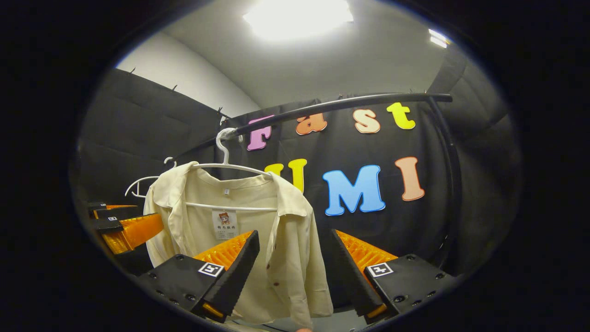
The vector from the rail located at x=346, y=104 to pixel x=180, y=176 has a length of 0.33 m.
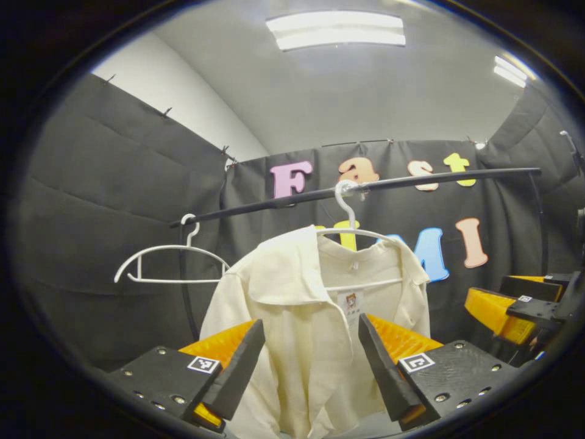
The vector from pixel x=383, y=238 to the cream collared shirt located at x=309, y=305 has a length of 0.21 m.
